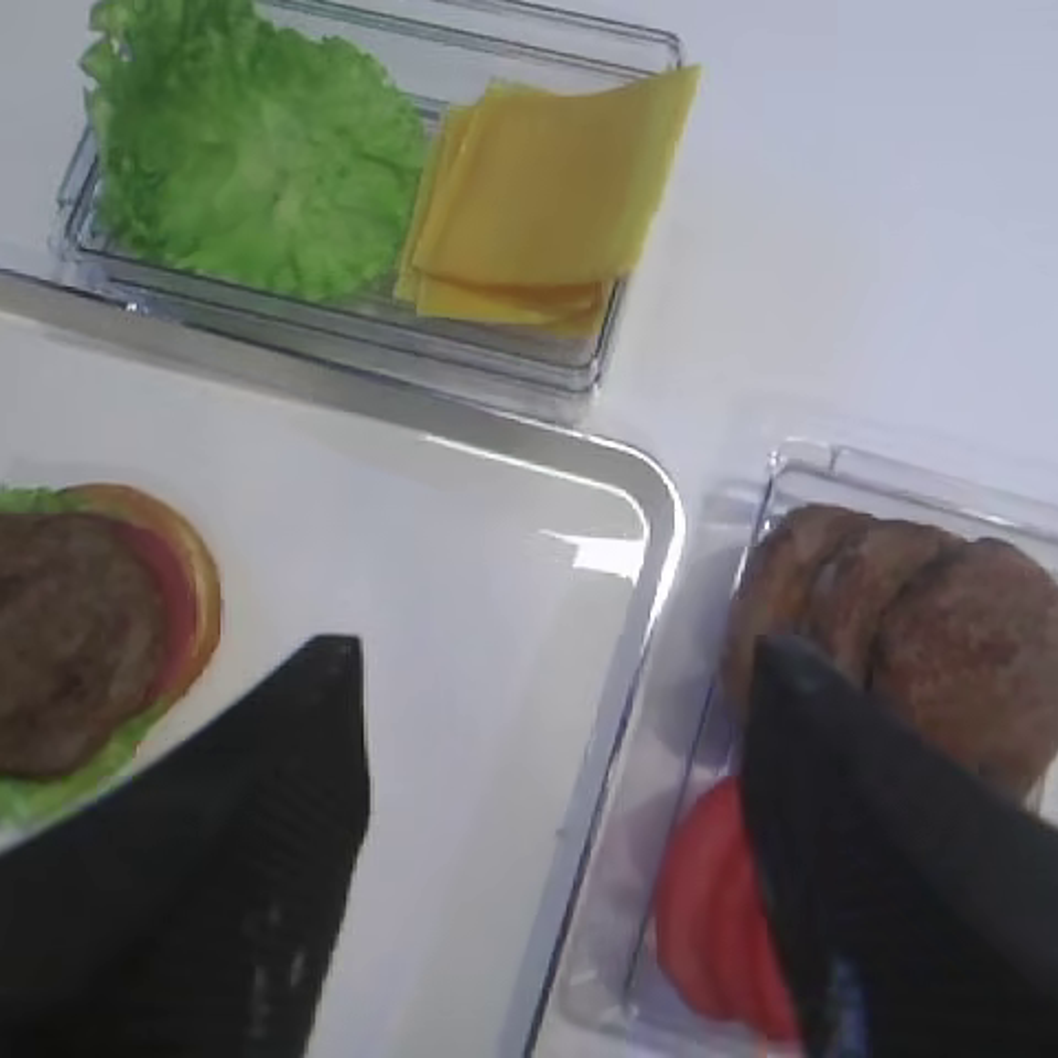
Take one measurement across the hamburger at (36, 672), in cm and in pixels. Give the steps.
Actual span ≈ 11.6 cm
Opposite edges: (36, 490), (36, 816)
Span in pixels = 816 - 490 = 326 px
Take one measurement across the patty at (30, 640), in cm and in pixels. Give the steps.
Actual span ≈ 8.8 cm
Opposite edges: (8, 775), (51, 514)
Span in pixels = √((51 - 8)² + (775 - 514)²) = 265 px
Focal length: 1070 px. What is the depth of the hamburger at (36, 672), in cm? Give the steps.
Distance = focal length · actual span / span in pixels = 1070 · 11.6 / 326 = 38.1 cm
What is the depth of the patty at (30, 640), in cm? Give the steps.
Distance = focal length · actual span / span in pixels = 1070 · 8.8 / 265 = 35.5 cm
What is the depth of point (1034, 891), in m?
0.068
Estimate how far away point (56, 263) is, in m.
0.440
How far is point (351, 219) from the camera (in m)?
0.411
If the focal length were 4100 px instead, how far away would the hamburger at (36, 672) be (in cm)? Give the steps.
Distance = focal length · actual span / span in pixels = 4100 · 11.6 / 326 = 145.9 cm
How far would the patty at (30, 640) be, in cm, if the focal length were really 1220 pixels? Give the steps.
Distance = focal length · actual span / span in pixels = 1220 · 8.8 / 265 = 40.5 cm
